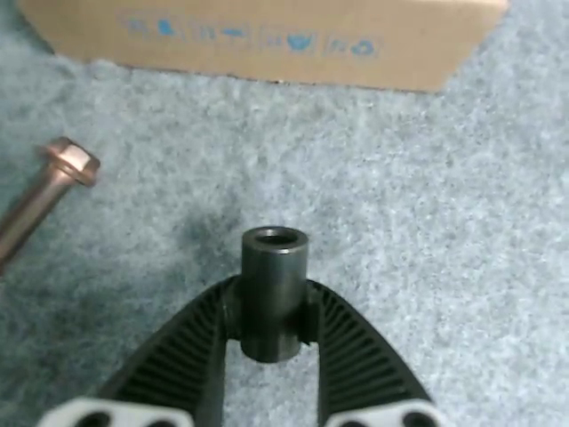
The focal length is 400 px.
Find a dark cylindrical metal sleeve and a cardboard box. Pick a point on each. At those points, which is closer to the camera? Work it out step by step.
Dark cylindrical metal sleeve: pixel (276, 251), depth ≈ 10.4 cm
Cardboard box: pixel (405, 44), depth ≈ 13.8 cm
Depths: 10.4 < 13.8
Closer to the camera: dark cylindrical metal sleeve
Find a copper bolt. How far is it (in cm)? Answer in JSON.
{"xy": [72, 165], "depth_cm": 13.5}
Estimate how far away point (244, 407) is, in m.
0.133
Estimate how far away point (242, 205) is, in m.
0.149
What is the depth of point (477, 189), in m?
0.158
